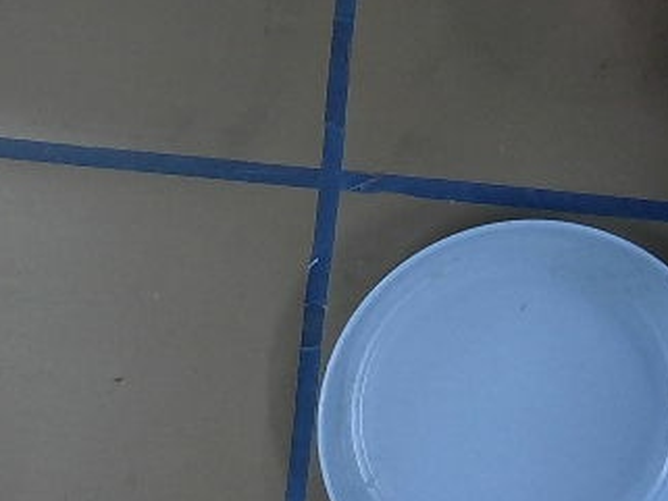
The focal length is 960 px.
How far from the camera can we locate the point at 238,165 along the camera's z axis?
46.8cm

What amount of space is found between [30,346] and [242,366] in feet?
0.35

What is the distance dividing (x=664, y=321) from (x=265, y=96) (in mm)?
223

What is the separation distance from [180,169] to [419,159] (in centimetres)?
11.7

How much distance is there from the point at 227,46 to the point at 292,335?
14.6cm

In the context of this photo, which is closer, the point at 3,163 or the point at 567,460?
the point at 3,163

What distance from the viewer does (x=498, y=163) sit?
0.47 meters

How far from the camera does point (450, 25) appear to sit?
0.46 m

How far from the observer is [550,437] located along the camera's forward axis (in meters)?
0.49

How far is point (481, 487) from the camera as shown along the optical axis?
49.3 cm

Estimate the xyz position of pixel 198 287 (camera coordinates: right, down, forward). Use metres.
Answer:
(-0.067, 0.019, 0.476)

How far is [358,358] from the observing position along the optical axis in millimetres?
473

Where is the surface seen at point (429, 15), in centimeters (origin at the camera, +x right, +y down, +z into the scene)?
(4.6, -11.3, 46.1)

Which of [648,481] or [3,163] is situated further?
[648,481]

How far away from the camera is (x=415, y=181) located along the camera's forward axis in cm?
47.3

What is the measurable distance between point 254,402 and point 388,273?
0.306 ft

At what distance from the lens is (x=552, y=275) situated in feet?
1.56

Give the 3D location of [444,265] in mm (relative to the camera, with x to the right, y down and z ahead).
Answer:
(53, 7, 468)

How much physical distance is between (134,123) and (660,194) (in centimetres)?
26.0

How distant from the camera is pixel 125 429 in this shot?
1.588ft
